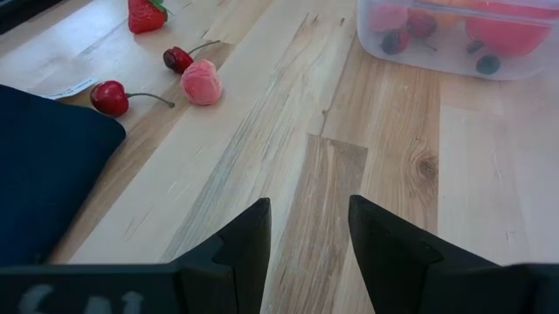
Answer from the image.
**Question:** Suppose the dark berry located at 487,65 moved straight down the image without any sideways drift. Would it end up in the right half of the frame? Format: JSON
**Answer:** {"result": "yes"}

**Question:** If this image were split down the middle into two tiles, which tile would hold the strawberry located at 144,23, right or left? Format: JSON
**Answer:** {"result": "left"}

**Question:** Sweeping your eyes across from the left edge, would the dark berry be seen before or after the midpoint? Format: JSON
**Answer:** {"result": "after"}

